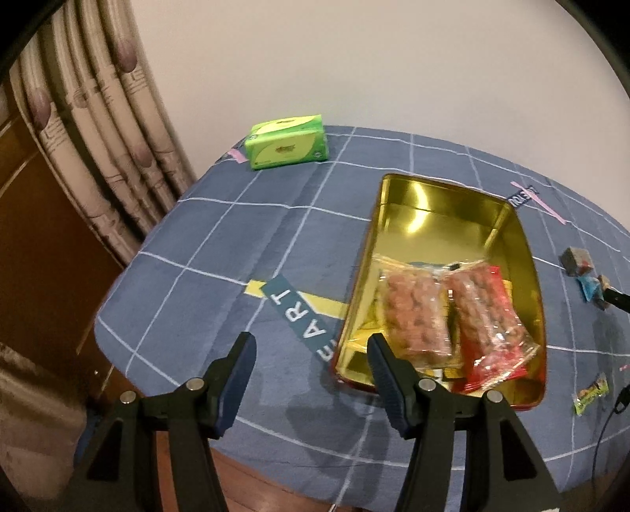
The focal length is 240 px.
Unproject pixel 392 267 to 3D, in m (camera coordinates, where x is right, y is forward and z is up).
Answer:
(0.071, 0.201, 0.004)

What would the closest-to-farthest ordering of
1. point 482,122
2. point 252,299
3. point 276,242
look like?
point 252,299, point 276,242, point 482,122

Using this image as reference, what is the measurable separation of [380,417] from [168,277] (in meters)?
0.284

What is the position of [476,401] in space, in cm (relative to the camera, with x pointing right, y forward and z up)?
(5.9, 6.2, -4.6)

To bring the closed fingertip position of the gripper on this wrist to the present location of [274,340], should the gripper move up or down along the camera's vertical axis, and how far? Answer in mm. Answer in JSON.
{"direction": "down", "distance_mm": 27}

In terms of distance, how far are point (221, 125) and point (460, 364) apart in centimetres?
75.2

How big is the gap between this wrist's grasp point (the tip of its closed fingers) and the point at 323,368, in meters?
0.077

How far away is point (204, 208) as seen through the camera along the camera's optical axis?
34.9 cm

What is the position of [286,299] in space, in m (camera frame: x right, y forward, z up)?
(-0.023, 0.234, -0.027)

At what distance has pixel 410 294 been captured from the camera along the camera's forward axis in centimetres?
16.2

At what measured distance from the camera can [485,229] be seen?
0.837ft

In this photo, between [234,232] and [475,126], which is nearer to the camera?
[234,232]

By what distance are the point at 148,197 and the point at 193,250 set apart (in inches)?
22.38

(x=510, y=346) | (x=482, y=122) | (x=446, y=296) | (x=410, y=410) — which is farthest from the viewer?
(x=482, y=122)

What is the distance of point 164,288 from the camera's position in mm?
265

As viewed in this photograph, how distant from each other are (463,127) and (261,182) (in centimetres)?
43.1

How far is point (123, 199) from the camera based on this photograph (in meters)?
0.555

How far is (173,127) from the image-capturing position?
0.618 metres

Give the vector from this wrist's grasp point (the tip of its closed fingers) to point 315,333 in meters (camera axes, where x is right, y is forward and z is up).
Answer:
(0.005, 0.081, -0.020)

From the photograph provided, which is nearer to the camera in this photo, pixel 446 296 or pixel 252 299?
pixel 446 296

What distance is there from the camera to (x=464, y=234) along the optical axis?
0.255m

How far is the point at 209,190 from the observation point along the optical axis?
0.383 meters

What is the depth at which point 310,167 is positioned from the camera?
1.223 ft

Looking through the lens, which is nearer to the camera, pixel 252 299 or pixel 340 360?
pixel 340 360

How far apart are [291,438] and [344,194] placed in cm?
29.3

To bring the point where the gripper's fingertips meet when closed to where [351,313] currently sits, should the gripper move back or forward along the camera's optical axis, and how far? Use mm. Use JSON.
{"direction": "forward", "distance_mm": 37}

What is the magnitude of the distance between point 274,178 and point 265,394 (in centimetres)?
31.6
